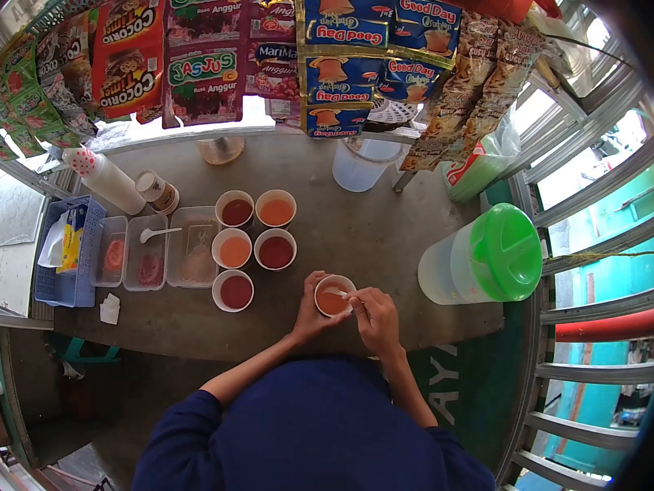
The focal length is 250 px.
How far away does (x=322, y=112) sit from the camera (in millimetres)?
278

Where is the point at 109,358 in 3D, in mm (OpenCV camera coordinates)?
(-1208, 646, 910)

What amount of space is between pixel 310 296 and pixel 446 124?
35.6cm

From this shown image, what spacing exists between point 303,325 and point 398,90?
1.275 ft

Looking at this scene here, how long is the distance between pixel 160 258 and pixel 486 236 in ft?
2.07

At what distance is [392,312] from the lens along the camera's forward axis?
36.5 centimetres

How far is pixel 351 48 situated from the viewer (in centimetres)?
18.5

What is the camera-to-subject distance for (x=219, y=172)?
564 millimetres

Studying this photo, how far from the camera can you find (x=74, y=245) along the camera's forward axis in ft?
1.23

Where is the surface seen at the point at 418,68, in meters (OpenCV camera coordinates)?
(0.107, -0.194, 0.214)

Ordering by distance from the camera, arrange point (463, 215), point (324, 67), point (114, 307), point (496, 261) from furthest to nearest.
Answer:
point (463, 215), point (114, 307), point (496, 261), point (324, 67)

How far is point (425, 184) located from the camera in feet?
2.06

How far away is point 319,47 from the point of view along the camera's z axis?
181 millimetres

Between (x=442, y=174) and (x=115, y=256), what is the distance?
2.921ft

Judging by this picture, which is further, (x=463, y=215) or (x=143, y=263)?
(x=463, y=215)

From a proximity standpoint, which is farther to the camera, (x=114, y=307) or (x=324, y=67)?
(x=114, y=307)

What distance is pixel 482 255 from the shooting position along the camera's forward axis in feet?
1.06

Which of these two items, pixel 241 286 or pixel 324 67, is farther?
pixel 241 286

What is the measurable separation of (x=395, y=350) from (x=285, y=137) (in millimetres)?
531

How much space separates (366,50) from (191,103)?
172 millimetres

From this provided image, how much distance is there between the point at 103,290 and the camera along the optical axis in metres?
0.43

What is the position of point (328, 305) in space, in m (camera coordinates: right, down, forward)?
(0.004, 0.111, 0.464)

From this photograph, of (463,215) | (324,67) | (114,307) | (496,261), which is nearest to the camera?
(324,67)
